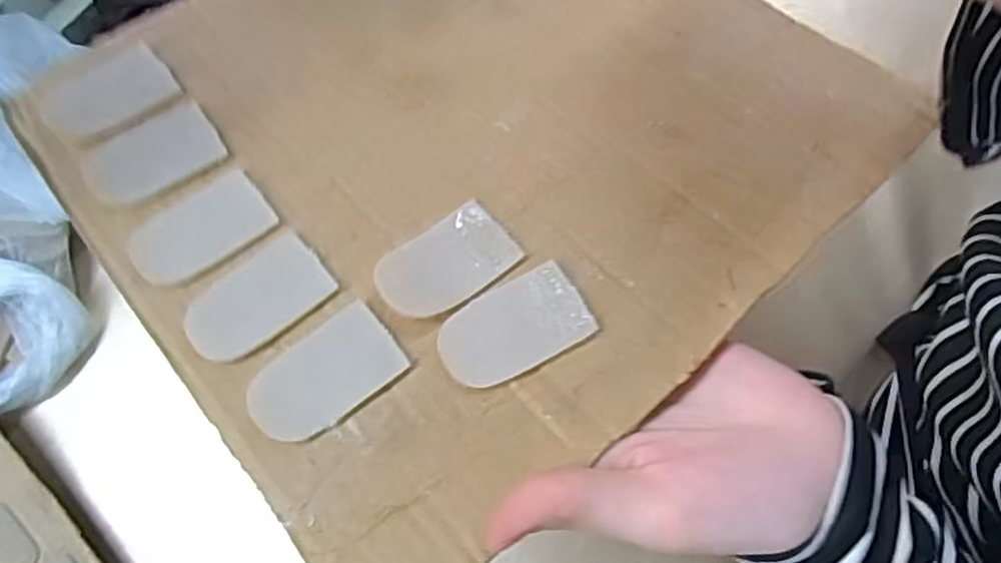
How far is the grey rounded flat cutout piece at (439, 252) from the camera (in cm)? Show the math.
Edges: (385, 303), (503, 227)
True size ≈ 5.1 cm
Apparent size = √((503 − 385)² + (303 − 227)²) = 140 px
Focal length ≈ 690 px
Depth = focal length × true size ÷ apparent size = 690 × 5.1 ÷ 140 = 25.1 cm
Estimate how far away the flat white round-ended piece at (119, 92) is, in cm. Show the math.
Edges: (44, 122), (162, 60)
True size ≈ 5.6 cm
Apparent size = √((162 − 44)² + (122 − 60)²) = 133 px
Depth = focal length × true size ÷ apparent size = 690 × 5.6 ÷ 133 = 29.1 cm
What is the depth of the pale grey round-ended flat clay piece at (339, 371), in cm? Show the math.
Edges: (257, 427), (387, 329)
True size ≈ 5.6 cm
Apparent size = √((387 − 257)² + (427 − 329)²) = 163 px
Depth = focal length × true size ÷ apparent size = 690 × 5.6 ÷ 163 = 23.7 cm
